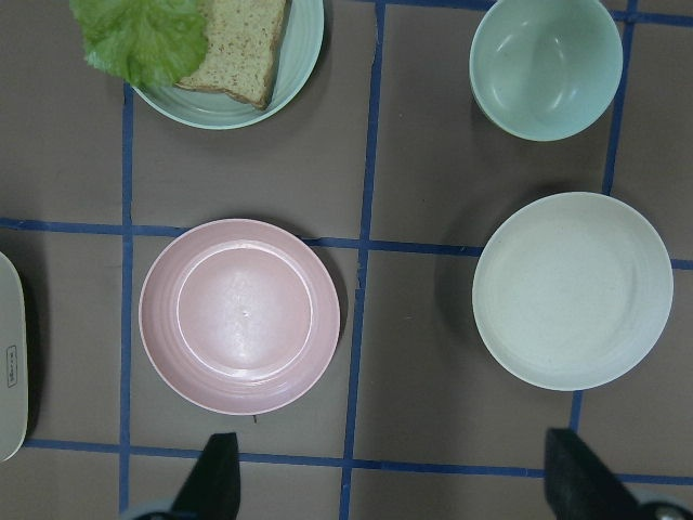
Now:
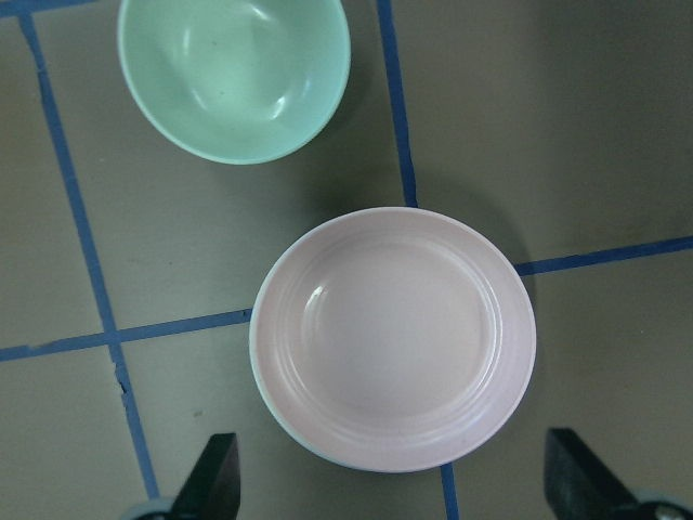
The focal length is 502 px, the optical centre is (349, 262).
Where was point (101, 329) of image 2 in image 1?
[358, 237]
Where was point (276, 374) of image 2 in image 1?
[482, 297]
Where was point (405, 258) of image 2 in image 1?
[593, 236]
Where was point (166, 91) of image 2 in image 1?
[477, 79]
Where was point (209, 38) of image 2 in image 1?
[503, 50]
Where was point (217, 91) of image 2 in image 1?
[497, 87]
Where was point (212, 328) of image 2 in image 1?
[438, 255]
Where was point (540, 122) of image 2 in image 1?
out of view
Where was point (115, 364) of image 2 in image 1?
[360, 264]
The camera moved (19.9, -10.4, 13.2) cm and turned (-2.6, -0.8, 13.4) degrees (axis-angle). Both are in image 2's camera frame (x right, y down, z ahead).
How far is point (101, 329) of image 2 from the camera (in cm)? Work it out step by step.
Match in image 1: (358, 237)
Lens distortion: small
Without the rotation = (358, 237) rotated by (2.6, 0.8, -13.4) degrees = (356, 212)
Shift in x = 356 - 101 = 255 px
Pixels from centre = 356 - 349 = 7 px
Depth = (focal length · move right - pixels from centre · move ahead) / shift = (502 · 19.9 - 7 · 13.2) / 255 = (9989.8 - 92.4) / 255 = 9897.4 / 255 = 38.8 cm
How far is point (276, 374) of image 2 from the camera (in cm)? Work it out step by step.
Match in image 1: (482, 297)
Lens distortion: small
Without the rotation = (482, 297) rotated by (2.6, 0.8, -13.4) degrees = (491, 242)
Shift in x = 491 - 276 = 215 px
Pixels from centre = 491 - 349 = 142 px
Depth = (focal length · move right - pixels from centre · move ahead) / shift = (502 · 19.9 - 142 · 13.2) / 215 = (9989.8 - 1874.4) / 215 = 8115.4 / 215 = 37.7 cm
